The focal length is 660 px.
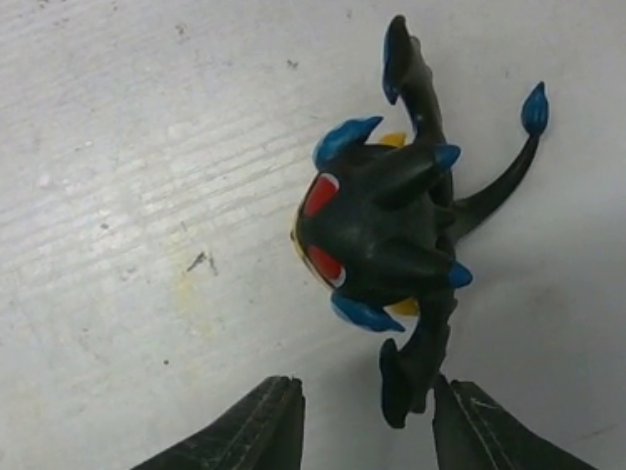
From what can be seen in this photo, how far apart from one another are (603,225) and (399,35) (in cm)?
8.3

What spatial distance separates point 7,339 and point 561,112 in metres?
0.178

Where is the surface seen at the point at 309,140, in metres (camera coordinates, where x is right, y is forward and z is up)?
(-0.001, 0.197, 0.028)

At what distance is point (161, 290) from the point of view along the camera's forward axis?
0.199 metres

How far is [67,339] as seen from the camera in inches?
7.91

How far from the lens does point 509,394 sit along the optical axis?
0.614 ft

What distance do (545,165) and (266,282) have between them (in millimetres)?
89

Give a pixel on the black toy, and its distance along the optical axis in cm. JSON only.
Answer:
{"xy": [386, 227], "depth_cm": 13.7}

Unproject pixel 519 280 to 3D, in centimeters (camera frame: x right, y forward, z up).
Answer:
(6.1, 18.9, -1.3)

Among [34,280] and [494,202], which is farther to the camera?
[34,280]

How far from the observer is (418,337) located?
158 millimetres

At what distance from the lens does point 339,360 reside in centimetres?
19.3

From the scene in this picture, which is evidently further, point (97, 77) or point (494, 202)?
point (97, 77)

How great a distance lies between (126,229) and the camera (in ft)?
0.660

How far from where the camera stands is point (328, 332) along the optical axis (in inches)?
7.61

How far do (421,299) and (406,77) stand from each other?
5.3 centimetres

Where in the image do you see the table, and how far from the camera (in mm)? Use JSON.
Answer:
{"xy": [44, 85], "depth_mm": 206}

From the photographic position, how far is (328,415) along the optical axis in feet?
0.630
